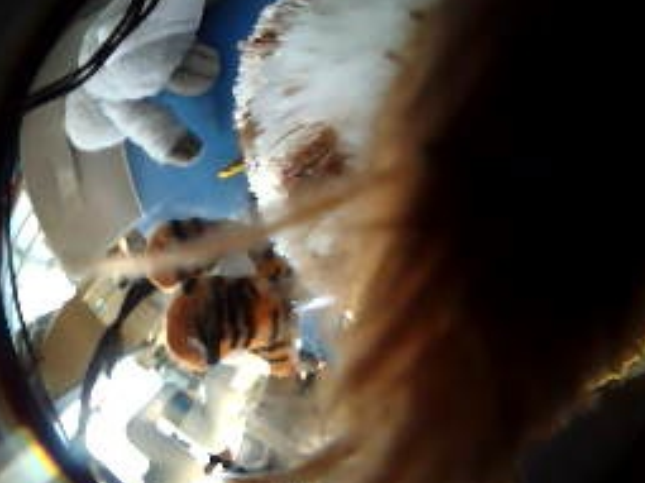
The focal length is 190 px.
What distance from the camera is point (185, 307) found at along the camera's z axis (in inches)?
2.57

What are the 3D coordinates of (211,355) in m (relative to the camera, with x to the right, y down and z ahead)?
(-0.046, 0.045, 0.066)

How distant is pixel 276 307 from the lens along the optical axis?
0.307 feet

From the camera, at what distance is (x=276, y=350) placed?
0.126m

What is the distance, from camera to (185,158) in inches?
3.55

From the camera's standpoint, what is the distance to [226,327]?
0.071 metres

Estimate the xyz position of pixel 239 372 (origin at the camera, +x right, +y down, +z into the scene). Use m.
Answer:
(-0.174, 0.262, 0.332)

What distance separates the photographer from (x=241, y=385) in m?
0.318

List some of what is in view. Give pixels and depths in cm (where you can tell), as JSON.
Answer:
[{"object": "tiger toy", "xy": [223, 314], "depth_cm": 7.2}, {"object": "spotted plush", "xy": [337, 87]}, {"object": "grey plush", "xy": [135, 74]}]

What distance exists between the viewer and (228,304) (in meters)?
0.075

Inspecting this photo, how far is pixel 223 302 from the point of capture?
0.243 ft
